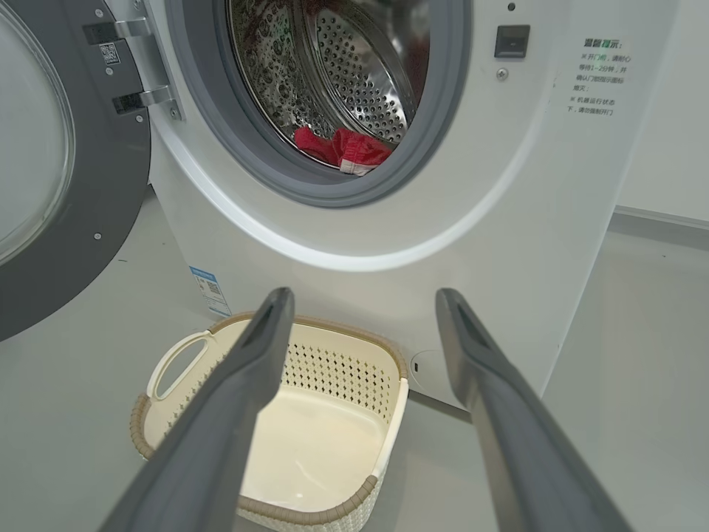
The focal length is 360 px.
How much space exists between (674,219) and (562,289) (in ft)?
2.197

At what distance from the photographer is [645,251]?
2.512ft

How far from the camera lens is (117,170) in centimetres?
39.3

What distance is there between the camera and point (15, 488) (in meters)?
0.458

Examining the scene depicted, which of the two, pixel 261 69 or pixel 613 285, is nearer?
pixel 261 69

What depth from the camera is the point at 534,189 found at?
0.917 ft

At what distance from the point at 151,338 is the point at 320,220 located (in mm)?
456

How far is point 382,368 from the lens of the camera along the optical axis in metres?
0.454

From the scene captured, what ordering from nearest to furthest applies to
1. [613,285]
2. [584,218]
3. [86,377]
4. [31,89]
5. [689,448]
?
1. [584,218]
2. [31,89]
3. [689,448]
4. [86,377]
5. [613,285]

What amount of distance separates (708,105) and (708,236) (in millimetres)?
307

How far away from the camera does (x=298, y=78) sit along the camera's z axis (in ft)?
2.179

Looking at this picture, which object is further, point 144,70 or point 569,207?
point 144,70

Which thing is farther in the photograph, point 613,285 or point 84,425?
point 613,285

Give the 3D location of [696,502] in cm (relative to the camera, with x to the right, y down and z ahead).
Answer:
(39.3, 27.2, 39.7)

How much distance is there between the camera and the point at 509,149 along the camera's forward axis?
287 mm

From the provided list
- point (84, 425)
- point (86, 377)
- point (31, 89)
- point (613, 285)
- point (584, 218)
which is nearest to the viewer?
point (584, 218)

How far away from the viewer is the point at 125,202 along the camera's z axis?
1.347 feet

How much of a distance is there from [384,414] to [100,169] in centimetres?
44.6

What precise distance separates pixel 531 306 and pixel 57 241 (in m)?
0.477

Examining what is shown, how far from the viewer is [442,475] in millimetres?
441

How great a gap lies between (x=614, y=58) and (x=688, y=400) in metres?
0.531

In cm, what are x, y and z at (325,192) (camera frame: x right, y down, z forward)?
(-3.1, -8.1, 39.8)

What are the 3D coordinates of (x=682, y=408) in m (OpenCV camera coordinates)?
(0.457, 0.198, 0.492)
